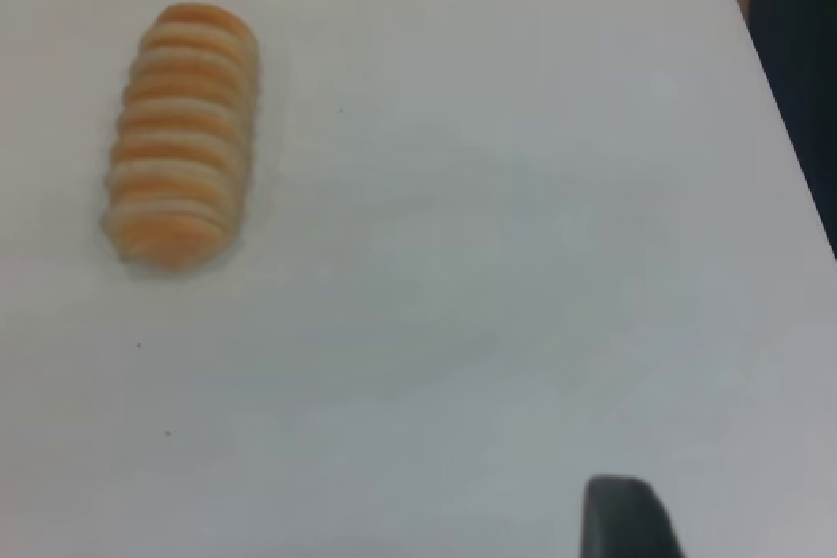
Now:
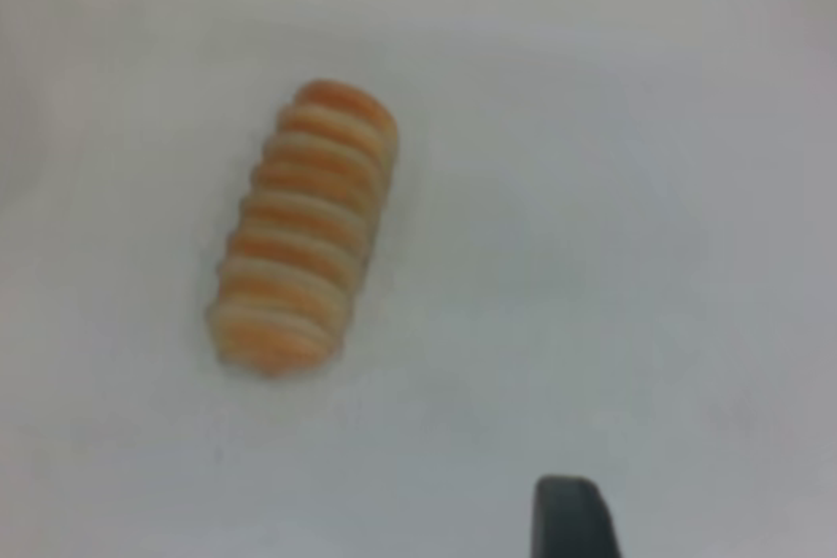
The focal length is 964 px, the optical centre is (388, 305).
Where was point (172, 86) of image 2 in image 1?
[42, 44]
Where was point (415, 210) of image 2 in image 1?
[288, 113]
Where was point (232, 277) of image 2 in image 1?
[120, 182]
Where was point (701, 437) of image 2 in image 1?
[585, 259]
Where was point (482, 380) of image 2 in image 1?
[376, 246]
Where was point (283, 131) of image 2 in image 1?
[147, 50]
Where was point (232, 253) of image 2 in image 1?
[116, 162]
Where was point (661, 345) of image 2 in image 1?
[535, 188]
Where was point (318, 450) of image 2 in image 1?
[233, 331]
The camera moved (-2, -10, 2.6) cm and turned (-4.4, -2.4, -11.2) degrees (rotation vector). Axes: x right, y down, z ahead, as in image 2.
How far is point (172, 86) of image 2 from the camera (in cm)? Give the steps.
Match in image 1: (42, 44)
Lens distortion: small
With the camera's turn undone = (42, 44) rotated by (4.4, 2.4, 11.2) degrees = (143, -93)
Parallax in y = -93 − 86 = -179 px
Pixels from centre = -93 − 305 = -398 px
Depth = (focal length × move down − pixels from centre × move ahead) / parallax = (964 × (-10) − (-398) × 2.6) / (-179) = (-9640 − (-1034.8)) / (-179) = -8605.2 / (-179) = 48.1 cm
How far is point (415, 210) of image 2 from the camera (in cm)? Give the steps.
Match in image 1: (288, 113)
Lens distortion: small
With the camera's turn undone = (288, 113) rotated by (4.4, 2.4, 11.2) degrees = (374, 24)
Parallax in y = 24 − 210 = -186 px
Pixels from centre = 24 − 305 = -281 px
Depth = (focal length × move down − pixels from centre × move ahead) / parallax = (964 × (-10) − (-281) × 2.6) / (-186) = (-9640 − (-730.6)) / (-186) = -8909.4 / (-186) = 47.9 cm
